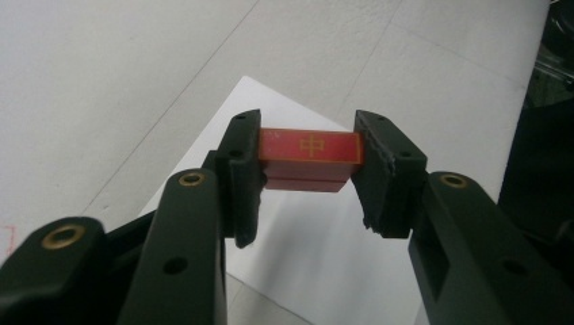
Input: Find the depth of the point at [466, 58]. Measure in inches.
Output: 8.3 in
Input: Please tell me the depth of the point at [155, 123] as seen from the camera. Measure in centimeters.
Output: 17.5 cm
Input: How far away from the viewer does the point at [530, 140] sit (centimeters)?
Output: 21.2 cm
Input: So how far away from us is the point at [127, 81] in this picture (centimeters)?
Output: 18.4 cm
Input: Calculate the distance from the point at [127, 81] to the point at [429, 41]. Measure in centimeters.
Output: 21.1 cm
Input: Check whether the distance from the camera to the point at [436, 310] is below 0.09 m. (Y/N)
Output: Y
